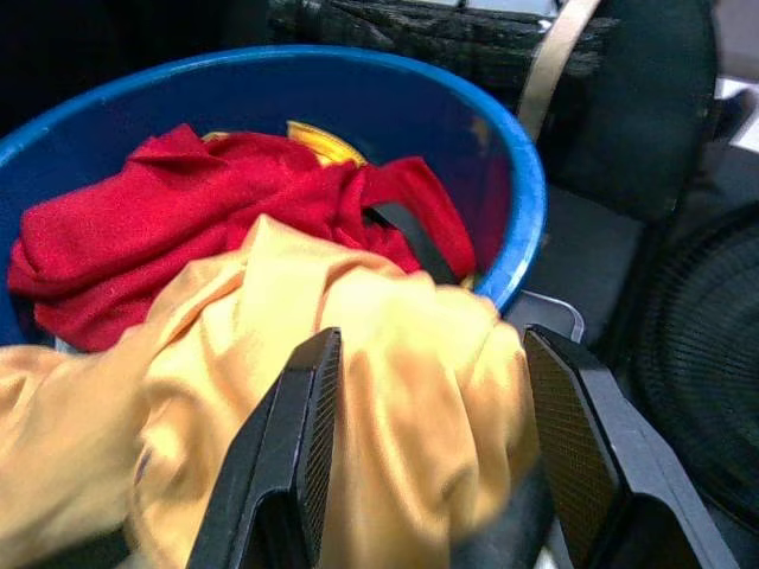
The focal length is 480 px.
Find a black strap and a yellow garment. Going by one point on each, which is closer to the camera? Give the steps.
Black strap: at (394, 213), depth ≈ 34.2 cm
Yellow garment: at (116, 435), depth ≈ 12.8 cm
Comparison: 12.8 < 34.2
Closer to the camera: yellow garment
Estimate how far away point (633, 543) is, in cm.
6.9
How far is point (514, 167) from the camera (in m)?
0.27
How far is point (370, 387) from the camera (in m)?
0.11
